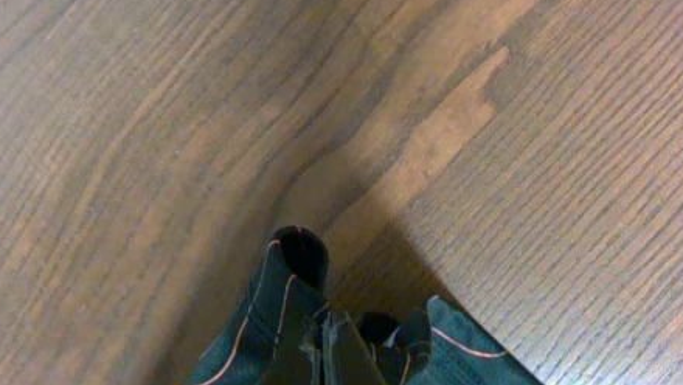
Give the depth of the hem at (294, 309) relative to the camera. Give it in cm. 21.5 cm
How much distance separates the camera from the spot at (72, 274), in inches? 9.5 in
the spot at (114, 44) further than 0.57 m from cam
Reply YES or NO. NO
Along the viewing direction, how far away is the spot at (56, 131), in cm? 24.5 cm
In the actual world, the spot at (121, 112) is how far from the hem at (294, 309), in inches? 5.0 in
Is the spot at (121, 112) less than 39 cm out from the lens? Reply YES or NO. YES
